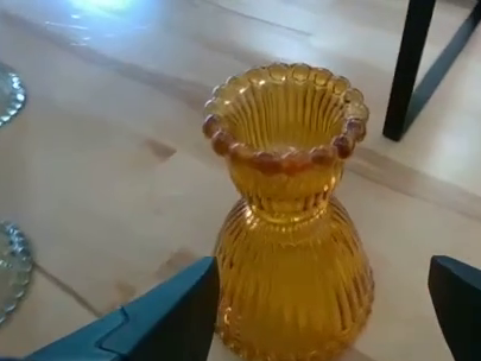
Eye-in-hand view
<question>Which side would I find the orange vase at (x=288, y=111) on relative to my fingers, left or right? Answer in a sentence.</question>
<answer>Relative to my fingers, the orange vase is on my left.</answer>
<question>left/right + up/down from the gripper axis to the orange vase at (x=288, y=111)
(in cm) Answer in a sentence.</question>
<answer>The alignment correction needed for the orange vase at (x=288, y=111) in the gripper frame is 1.3 cm to the left and 4.4 cm up.</answer>
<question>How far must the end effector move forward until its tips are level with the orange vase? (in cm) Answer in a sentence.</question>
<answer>The orange vase lies ahead of the gripper tips, along the gripper axis, by 2.0 cm.</answer>
